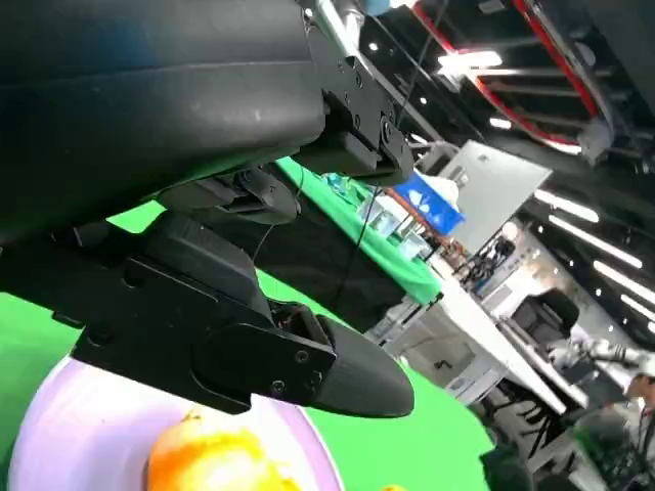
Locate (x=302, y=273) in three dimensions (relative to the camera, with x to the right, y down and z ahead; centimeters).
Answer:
(-7.2, 6.3, 95.5)

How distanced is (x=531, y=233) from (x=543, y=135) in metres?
1.395

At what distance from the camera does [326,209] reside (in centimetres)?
90.0

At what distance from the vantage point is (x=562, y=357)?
267.3 cm

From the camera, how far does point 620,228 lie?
5092mm

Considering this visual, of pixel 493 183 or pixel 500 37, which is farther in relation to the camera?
pixel 500 37

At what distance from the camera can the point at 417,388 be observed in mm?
603

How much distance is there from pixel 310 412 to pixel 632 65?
4.379 meters

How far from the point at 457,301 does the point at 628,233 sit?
4948mm

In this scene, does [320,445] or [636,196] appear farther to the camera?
[636,196]

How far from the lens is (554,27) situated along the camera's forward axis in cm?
402.6

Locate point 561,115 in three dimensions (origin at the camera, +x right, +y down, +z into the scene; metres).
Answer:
(3.019, -1.755, 5.285)

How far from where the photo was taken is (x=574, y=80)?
4.489 m

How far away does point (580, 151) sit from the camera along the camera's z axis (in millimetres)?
4988

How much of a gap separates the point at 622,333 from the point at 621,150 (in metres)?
2.422

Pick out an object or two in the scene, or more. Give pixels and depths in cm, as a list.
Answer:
- plate (61, 431): 19.1 cm

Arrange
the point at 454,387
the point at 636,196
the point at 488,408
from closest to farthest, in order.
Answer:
the point at 454,387
the point at 488,408
the point at 636,196

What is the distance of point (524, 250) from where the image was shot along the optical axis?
5429 millimetres
